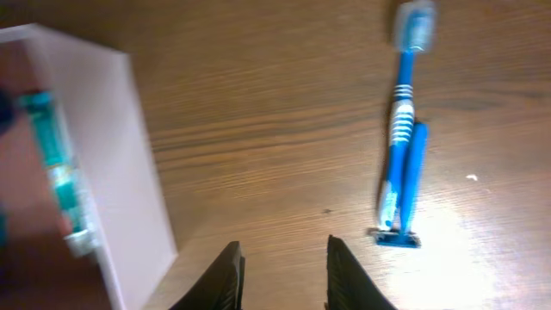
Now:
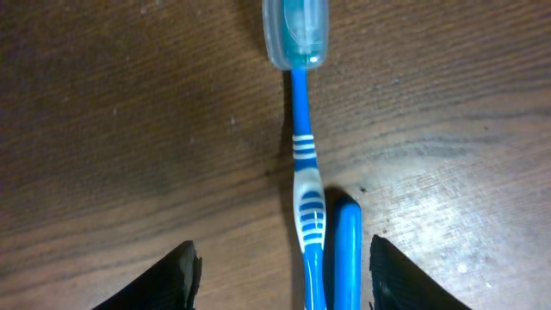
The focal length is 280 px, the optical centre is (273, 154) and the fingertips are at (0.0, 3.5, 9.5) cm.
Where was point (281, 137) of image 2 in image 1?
[389, 86]
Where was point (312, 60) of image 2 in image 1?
[416, 48]
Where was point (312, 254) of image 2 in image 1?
[400, 145]
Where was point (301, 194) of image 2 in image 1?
[399, 113]
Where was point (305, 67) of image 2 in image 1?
[414, 52]
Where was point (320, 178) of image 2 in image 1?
[412, 104]
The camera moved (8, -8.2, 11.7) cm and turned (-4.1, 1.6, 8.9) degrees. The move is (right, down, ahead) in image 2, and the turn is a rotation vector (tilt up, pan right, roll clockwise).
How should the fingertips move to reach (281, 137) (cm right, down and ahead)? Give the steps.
In image 1: (389, 86)
Lens distortion: small
Corrected for the turn = (389, 86) rotated by (4.1, -1.6, -8.9) degrees = (369, 48)
Parallax in y = 48 - 137 = -89 px
Pixels from centre = 48 - 154 = -106 px
Depth = (focal length · move down - pixels from centre · move ahead) / parallax = (280 · (-8.2) - (-106) · 11.7) / (-89) = (-2296 - (-1240.2)) / (-89) = -1055.8 / (-89) = 11.9 cm
Right of the camera = (x - centre x) · depth / focal length = (281 - 273) · 11.9 / 280 = 0.3 cm
Down from the camera = (y - centre y) · depth / focal length = (137 - 154) · 11.9 / 280 = -0.7 cm
From the fingertips = (right, down, depth) - fingertips = (0.3, -0.7, 11.9) - (0.0, 3.5, 9.5) = (0.3, -4.2, 2.4) cm
Would the fingertips close on that exact spot? no
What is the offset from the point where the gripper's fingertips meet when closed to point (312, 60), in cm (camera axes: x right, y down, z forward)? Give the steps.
In image 1: (416, 48)
Lens distortion: small
Corrected for the turn = (416, 48) rotated by (4.1, -1.6, -8.9) degrees = (391, 5)
Parallax in x = 391 - 312 = 79 px
Pixels from centre = 391 - 273 = 118 px
Depth = (focal length · move right - pixels from centre · move ahead) / parallax = (280 · 8 - 118 · 11.7) / 79 = (2240 - 1380.6) / 79 = 859.4 / 79 = 10.9 cm
Right of the camera = (x - centre x) · depth / focal length = (312 - 273) · 10.9 / 280 = 1.5 cm
Down from the camera = (y - centre y) · depth / focal length = (60 - 154) · 10.9 / 280 = -3.7 cm
From the fingertips = (right, down, depth) - fingertips = (1.5, -3.7, 10.9) - (0.0, 3.5, 9.5) = (1.5, -7.2, 1.4) cm
Would the fingertips close on that exact spot? no
